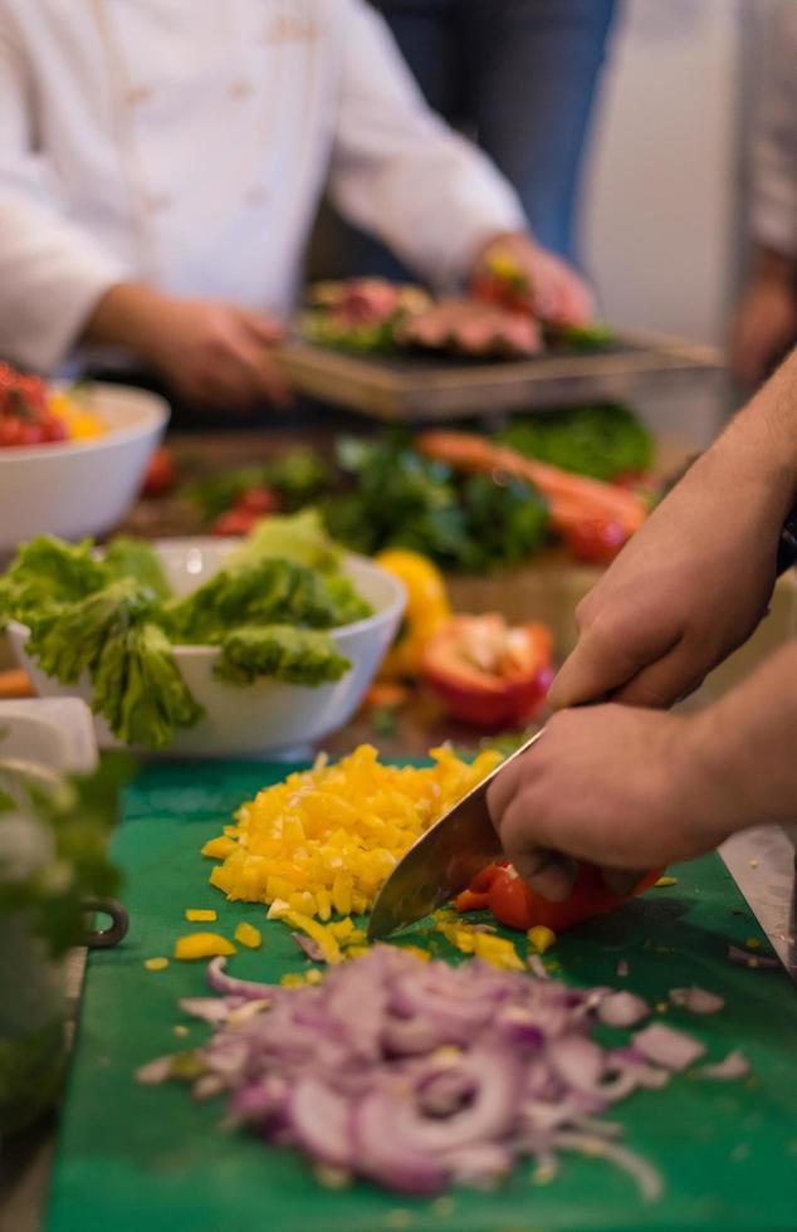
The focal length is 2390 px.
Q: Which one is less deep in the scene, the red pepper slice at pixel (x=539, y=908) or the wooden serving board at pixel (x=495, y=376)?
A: red pepper slice
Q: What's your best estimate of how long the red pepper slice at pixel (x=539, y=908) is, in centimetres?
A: 9
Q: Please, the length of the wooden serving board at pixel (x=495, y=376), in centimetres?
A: 35
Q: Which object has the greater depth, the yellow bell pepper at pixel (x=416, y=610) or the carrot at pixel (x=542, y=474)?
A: carrot
